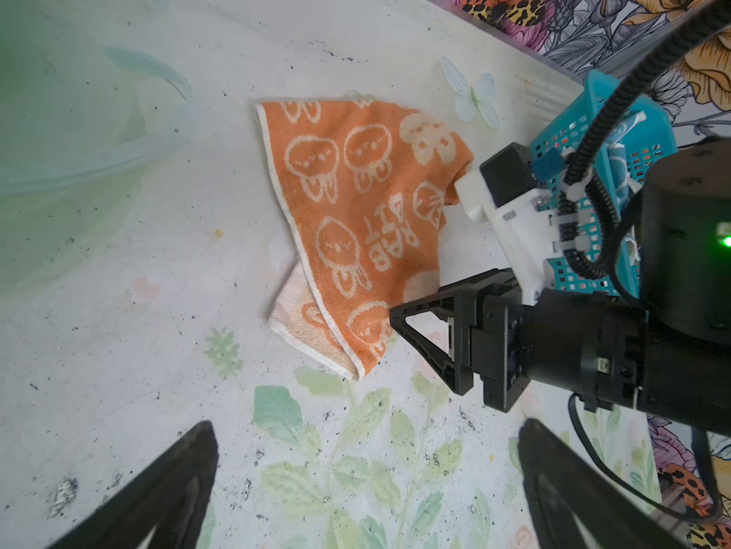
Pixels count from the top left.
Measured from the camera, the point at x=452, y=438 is 0.319 m away.
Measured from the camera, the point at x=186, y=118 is 0.237 m away.
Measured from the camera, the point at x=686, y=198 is 0.109 m away.
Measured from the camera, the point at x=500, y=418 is 0.355 m away.
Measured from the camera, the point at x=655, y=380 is 0.148 m away.
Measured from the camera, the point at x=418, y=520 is 0.288 m away.
